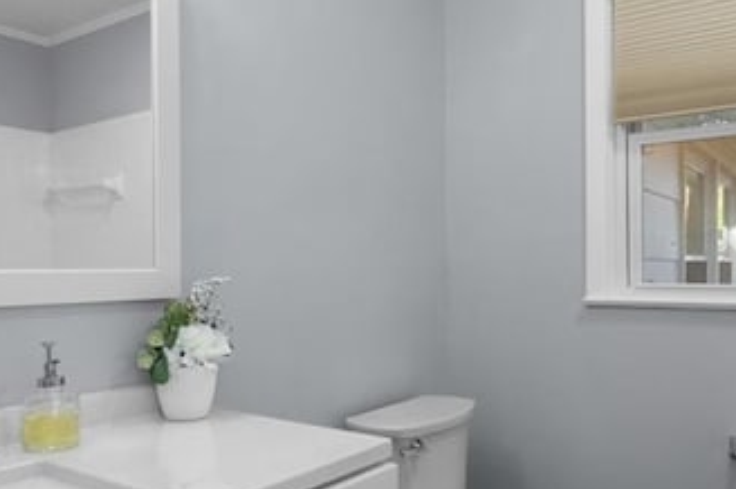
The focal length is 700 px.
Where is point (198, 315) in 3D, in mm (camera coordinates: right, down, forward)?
(-341, 143, 1391)

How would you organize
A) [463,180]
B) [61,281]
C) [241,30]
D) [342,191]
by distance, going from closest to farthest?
[61,281]
[241,30]
[342,191]
[463,180]

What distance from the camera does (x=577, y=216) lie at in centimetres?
207

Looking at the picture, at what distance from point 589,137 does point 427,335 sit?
0.77 metres

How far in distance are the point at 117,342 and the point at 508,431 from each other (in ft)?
4.35

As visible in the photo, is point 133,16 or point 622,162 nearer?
point 133,16

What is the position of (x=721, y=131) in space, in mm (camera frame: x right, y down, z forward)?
(986, -315, 1989)

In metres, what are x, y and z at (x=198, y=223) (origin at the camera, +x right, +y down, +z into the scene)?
(-0.36, -0.04, 1.48)

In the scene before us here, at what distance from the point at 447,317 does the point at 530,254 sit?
0.36m

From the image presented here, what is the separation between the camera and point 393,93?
2.11 meters

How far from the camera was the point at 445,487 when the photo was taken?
1856 mm

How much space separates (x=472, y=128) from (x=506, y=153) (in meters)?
0.15

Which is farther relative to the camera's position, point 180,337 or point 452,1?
point 452,1

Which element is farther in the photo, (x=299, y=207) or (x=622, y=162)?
(x=622, y=162)

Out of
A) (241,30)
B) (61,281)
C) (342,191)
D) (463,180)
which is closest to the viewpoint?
(61,281)

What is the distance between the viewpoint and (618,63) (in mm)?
2029

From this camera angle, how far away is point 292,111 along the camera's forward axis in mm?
1742

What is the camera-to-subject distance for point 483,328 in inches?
88.2

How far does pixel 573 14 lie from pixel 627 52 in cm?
21

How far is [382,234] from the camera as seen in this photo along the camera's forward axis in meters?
2.04

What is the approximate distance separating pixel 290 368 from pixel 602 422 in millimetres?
947

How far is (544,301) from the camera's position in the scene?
2.13 m

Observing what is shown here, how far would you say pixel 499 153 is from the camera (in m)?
2.23
